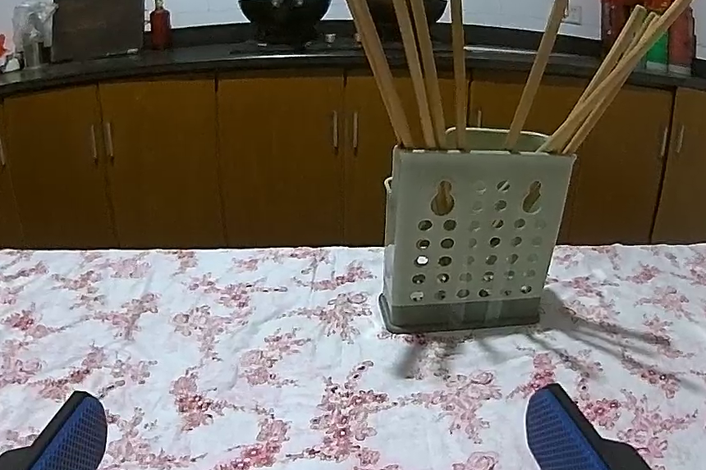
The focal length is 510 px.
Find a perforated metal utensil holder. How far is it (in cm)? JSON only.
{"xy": [471, 220], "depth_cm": 34.5}
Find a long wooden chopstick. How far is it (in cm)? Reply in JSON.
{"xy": [430, 134], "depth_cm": 31.2}
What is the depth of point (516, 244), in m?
0.359
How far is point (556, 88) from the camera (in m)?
1.437
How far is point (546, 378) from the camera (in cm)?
32.4
